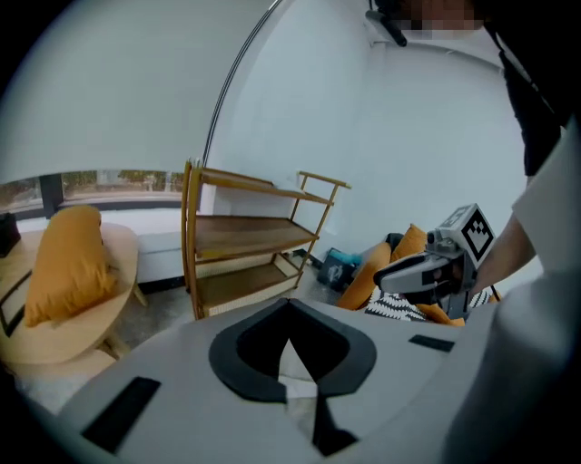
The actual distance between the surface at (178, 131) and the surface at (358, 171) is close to 130.8 cm.
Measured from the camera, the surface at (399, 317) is 42.9 cm away.
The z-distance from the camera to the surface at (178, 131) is 44.9 cm.
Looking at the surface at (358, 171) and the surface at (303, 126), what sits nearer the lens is the surface at (303, 126).
